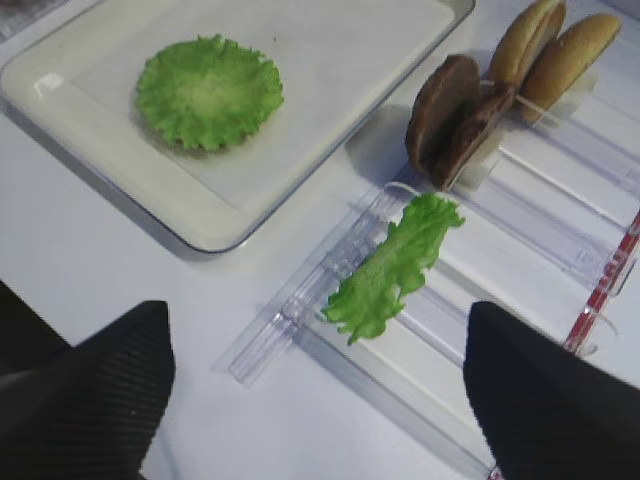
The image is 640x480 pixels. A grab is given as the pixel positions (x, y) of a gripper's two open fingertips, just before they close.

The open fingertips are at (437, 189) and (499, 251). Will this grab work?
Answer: No

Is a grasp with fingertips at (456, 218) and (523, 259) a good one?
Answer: No

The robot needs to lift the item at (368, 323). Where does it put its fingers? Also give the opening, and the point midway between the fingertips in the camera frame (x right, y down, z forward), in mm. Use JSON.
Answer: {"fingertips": [[393, 216], [451, 285]], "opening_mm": 52, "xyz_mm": [58, 14, 285]}

